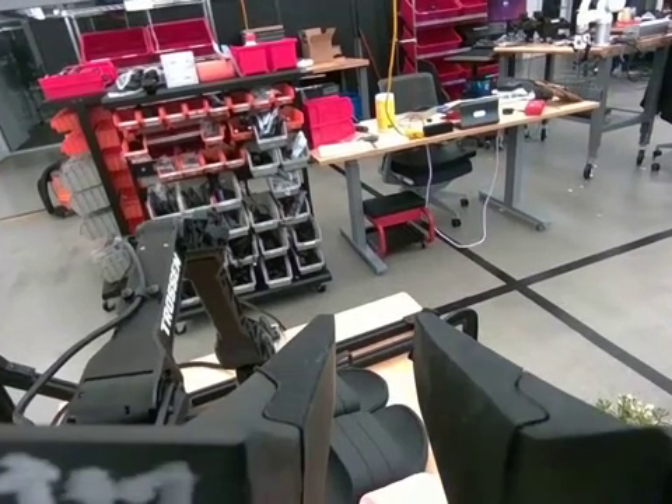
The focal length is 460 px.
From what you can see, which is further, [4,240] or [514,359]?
[4,240]

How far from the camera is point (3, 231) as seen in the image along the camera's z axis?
4.12 m

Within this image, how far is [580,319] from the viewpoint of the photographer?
7.158ft

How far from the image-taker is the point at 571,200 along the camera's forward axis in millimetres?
3322

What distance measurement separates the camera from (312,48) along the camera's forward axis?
4.82 metres

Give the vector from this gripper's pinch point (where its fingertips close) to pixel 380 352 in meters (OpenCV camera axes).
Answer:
(0.075, 0.172, 0.755)

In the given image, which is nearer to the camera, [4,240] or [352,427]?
[352,427]

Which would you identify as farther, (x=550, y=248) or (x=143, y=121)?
(x=550, y=248)

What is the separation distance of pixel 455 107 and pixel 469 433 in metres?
2.64

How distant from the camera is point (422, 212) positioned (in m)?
2.85

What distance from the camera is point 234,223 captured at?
239.7 cm

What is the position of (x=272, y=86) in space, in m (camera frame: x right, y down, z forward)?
(-0.310, -0.804, 2.185)

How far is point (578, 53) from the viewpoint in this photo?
3.30m

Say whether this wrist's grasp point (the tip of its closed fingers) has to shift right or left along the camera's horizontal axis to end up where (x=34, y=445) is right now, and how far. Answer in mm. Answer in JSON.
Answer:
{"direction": "left", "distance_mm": 32}

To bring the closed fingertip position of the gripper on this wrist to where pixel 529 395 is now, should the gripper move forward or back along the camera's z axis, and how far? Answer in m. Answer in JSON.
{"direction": "back", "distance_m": 0.044}

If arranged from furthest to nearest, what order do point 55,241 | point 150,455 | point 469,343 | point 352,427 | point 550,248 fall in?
1. point 55,241
2. point 550,248
3. point 352,427
4. point 469,343
5. point 150,455

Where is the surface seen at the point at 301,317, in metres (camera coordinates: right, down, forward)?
(-0.187, 0.353, 2.454)

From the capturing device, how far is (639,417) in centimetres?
43.3

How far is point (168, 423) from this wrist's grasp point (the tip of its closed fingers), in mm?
267

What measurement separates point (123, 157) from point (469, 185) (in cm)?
261.2

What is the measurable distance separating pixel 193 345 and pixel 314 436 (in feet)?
7.83

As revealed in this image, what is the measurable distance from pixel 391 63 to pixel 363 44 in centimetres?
37.1

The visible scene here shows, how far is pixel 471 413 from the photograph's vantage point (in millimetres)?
71

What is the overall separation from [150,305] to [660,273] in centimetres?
278.0

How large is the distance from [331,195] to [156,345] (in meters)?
3.64

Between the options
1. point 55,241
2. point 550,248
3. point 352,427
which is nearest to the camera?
point 352,427

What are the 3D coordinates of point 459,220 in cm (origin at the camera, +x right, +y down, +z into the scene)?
(86.2, -22.0, 317.0)
